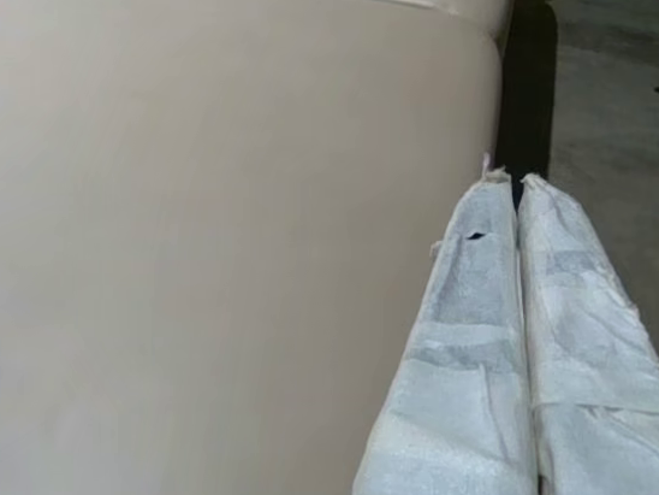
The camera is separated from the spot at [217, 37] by 573 mm.
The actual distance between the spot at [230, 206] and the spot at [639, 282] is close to 734 mm.
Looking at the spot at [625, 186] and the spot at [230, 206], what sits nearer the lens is the spot at [230, 206].
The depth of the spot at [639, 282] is 1000 mm.
